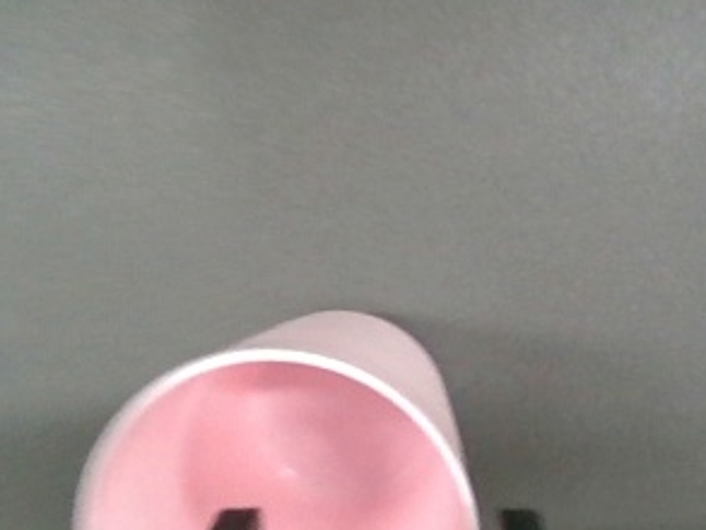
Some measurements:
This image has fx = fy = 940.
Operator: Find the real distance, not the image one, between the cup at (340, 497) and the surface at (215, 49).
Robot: Somewhere around 12.5 centimetres.
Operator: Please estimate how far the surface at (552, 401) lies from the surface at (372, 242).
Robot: 6.6 centimetres
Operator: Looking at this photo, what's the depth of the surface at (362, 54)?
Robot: It's roughly 25.4 centimetres from the lens.
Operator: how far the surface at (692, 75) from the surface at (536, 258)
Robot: Around 6.5 centimetres.
